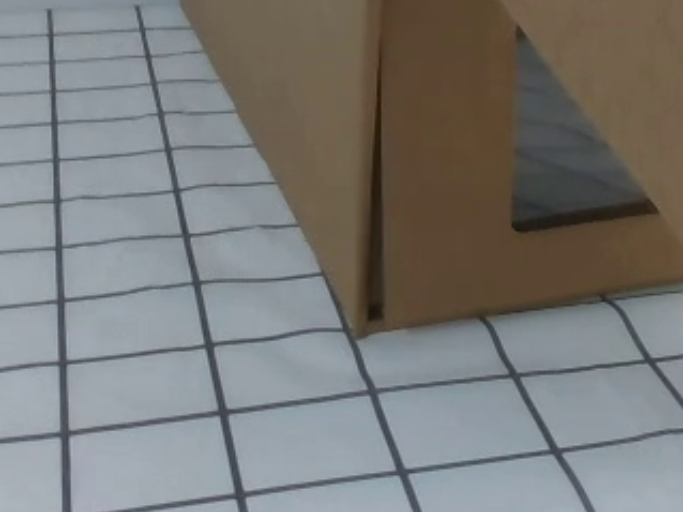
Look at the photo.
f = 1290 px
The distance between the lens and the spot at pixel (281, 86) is 51.5 cm.
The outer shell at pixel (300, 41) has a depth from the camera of 47.5 cm.
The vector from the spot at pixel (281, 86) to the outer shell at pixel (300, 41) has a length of 4.3 cm.
